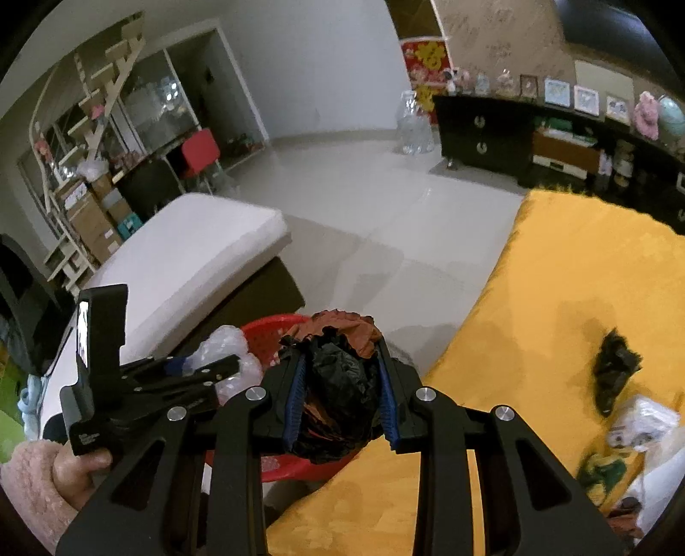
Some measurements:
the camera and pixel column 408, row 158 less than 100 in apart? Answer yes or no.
Yes.
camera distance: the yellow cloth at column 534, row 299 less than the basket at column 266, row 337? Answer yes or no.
Yes.
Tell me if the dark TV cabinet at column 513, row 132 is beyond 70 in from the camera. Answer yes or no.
No.
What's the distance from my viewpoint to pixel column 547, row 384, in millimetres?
175 mm, roughly.
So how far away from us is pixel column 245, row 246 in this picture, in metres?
Roughly 0.494 m from the viewpoint.
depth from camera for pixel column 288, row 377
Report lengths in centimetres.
8.7 cm.
